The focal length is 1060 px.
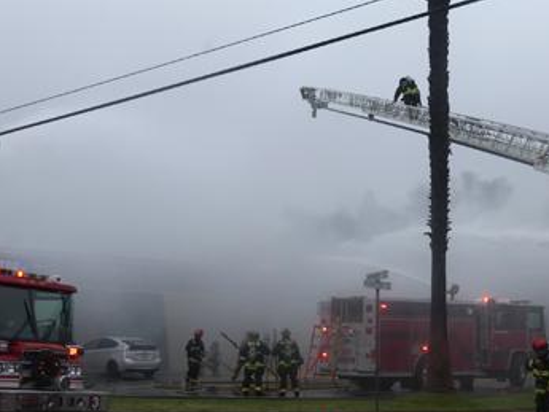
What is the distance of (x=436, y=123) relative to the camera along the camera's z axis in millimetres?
21256

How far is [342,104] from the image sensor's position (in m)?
24.1

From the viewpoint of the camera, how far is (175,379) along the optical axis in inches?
1373

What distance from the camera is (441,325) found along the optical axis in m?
21.7

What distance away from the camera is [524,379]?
2943 centimetres

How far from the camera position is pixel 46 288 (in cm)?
1496

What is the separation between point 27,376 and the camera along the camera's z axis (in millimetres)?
14377

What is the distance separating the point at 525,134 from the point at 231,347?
66.8ft

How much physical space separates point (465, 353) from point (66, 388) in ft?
50.6

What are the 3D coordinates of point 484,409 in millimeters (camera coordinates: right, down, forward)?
(4189, 4077, 20919)

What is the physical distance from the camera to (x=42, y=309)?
49.0ft

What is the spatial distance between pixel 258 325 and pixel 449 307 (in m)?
10.4

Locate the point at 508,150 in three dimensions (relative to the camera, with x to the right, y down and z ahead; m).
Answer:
(4.43, -1.06, 19.88)

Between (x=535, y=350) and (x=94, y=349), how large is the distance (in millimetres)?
20027

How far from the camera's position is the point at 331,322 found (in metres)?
28.3

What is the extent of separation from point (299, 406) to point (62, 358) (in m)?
7.65

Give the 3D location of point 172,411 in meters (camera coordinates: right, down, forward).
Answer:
(-1.84, 3.74, 19.66)
